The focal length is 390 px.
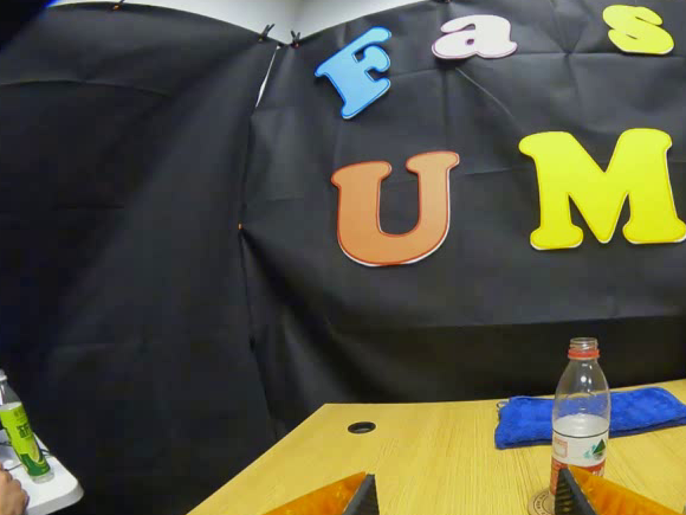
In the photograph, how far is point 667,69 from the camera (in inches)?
21.84

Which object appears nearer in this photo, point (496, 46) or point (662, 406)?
point (662, 406)

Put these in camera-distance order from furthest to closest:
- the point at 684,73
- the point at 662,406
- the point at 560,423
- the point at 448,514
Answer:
the point at 684,73, the point at 662,406, the point at 448,514, the point at 560,423

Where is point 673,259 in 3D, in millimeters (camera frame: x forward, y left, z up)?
(523, -630, 25)

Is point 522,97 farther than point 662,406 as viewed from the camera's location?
Yes

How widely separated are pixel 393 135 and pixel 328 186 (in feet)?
0.654

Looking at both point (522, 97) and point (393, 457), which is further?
point (522, 97)

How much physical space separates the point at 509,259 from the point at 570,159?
0.924ft

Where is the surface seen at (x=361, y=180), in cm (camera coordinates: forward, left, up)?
(84.3, -3.3, 19.7)

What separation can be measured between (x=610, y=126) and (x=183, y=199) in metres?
0.949

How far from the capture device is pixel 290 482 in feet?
1.389

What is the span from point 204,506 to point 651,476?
569 millimetres

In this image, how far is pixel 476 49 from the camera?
0.794 meters

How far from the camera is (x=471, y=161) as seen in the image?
29.50 inches

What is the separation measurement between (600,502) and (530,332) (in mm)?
629

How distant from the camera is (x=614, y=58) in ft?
2.061

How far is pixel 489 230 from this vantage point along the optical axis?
2.316 feet

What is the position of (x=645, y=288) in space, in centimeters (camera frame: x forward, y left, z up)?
(54.7, -57.2, -4.7)

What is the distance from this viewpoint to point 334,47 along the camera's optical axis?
39.03 inches

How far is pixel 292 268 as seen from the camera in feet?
2.802

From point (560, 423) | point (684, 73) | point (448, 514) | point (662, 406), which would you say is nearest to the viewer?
point (560, 423)

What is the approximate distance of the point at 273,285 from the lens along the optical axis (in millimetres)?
886

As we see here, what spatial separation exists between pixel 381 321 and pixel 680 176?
734 millimetres
